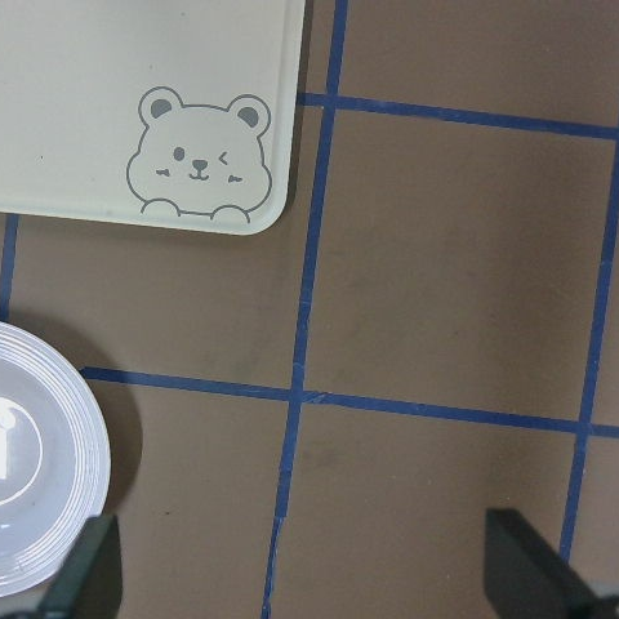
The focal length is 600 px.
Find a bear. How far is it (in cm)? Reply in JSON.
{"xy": [197, 161], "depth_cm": 48.1}
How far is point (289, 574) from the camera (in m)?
0.50
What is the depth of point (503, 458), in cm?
49.6
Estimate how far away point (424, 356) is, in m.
0.49
